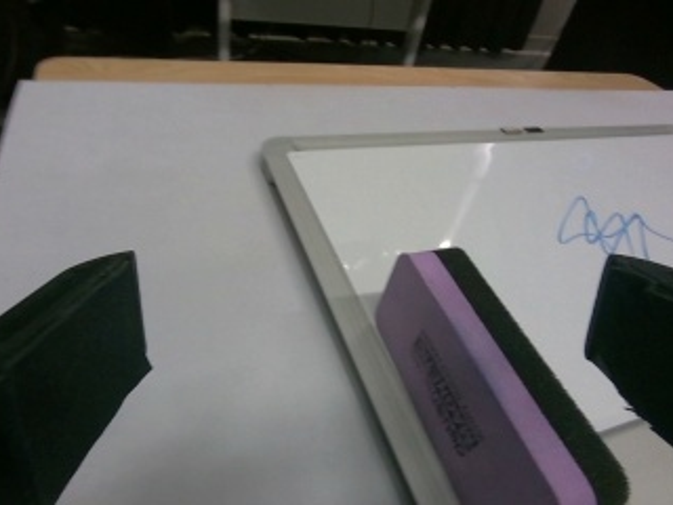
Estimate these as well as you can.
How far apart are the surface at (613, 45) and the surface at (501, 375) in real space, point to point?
1.431 metres.

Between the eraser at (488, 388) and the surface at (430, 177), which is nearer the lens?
The eraser at (488, 388).

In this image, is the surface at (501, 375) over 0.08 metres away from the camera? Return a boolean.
True

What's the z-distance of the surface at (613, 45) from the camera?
1.253 metres.

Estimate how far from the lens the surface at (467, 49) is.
2.346 metres.

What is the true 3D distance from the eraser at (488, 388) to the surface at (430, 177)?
0.202 metres.

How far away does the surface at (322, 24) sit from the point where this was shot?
1.679 metres.

